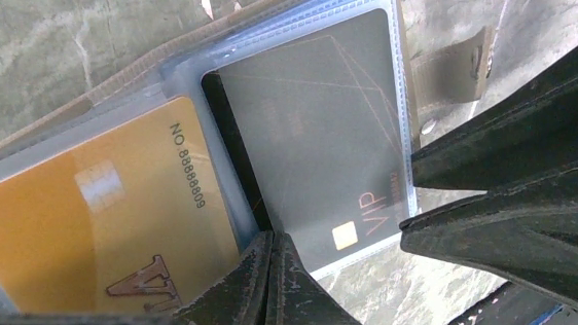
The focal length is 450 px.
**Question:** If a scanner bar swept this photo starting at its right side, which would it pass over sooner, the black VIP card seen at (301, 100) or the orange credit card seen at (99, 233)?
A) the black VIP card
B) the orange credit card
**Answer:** A) the black VIP card

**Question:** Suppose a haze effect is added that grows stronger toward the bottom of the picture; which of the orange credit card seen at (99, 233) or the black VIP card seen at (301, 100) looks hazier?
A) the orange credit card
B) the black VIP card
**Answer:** A) the orange credit card

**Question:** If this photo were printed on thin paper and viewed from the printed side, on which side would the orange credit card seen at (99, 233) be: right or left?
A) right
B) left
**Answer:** B) left

